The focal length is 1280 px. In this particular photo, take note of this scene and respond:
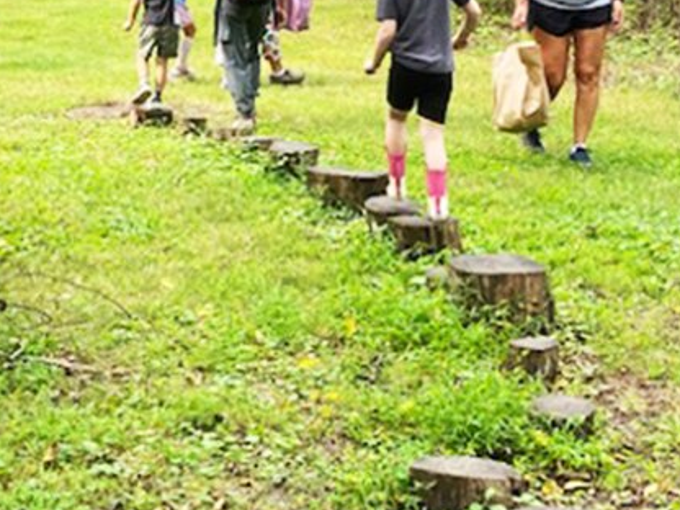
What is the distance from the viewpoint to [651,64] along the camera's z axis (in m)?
13.7

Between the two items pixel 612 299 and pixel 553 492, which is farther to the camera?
pixel 612 299

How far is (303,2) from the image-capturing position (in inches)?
480

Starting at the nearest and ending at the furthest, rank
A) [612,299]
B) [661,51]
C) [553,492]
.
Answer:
[553,492] < [612,299] < [661,51]

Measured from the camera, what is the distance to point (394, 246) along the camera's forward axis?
626cm

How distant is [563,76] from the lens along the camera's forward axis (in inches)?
346

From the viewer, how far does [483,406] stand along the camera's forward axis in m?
4.53

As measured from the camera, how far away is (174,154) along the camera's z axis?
8.45m

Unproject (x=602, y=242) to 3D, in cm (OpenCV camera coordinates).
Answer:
(141, -7, 679)

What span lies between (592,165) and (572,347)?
10.9 ft

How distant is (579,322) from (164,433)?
2077mm

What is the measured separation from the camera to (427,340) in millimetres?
5279

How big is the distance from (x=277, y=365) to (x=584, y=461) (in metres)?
1.37

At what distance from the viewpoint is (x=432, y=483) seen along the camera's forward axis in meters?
3.99

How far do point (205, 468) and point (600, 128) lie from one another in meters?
6.61

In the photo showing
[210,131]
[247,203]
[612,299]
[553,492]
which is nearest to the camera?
[553,492]

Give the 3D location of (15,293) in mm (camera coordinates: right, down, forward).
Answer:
(-1438, 170, 5778)

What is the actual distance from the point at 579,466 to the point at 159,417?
1490 mm

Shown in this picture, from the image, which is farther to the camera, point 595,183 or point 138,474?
point 595,183

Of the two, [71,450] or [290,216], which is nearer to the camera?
[71,450]

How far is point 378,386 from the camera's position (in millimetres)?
4925

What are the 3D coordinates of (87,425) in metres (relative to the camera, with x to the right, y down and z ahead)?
(-0.87, 0.59, 4.50)

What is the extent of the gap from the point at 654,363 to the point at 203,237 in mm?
2480
